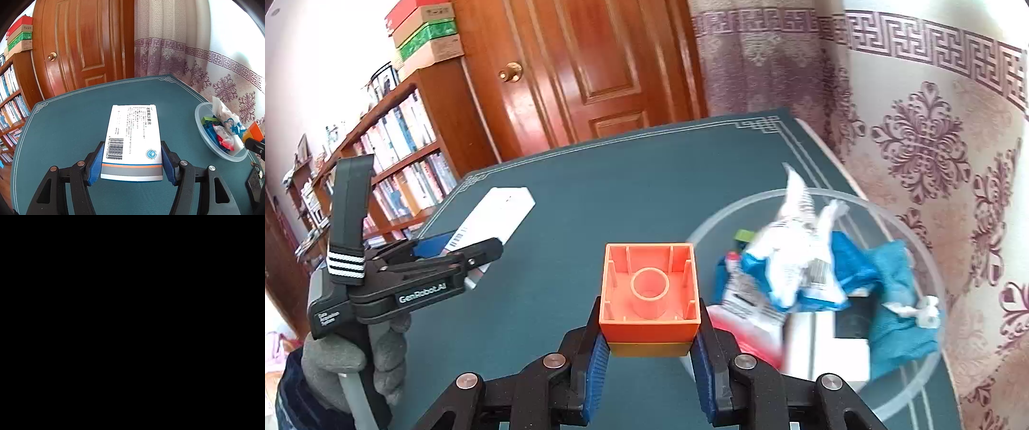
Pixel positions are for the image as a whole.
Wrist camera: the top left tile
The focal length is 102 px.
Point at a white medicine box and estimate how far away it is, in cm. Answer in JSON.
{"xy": [132, 140], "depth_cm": 11.1}
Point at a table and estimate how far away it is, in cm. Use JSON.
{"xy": [66, 125], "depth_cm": 25.1}
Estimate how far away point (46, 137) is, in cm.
21.3
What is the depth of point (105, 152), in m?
0.10
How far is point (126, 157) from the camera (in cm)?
10.0
